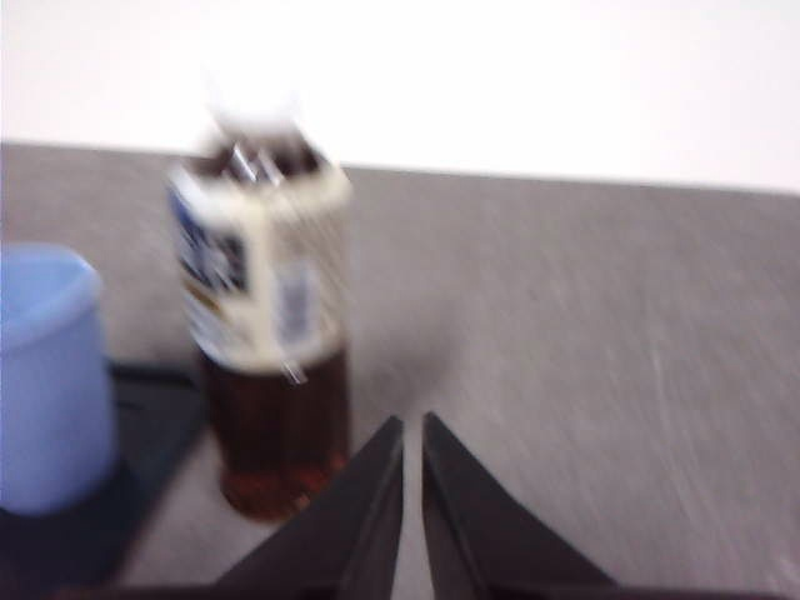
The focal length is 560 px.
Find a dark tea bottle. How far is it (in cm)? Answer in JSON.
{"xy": [259, 206], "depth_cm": 18.2}
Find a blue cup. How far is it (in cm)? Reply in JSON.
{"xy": [56, 411], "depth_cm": 24.0}
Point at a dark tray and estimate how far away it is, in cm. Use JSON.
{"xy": [73, 546], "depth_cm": 24.9}
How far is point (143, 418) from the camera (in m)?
0.321
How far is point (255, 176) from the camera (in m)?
0.184
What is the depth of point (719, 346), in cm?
41.1
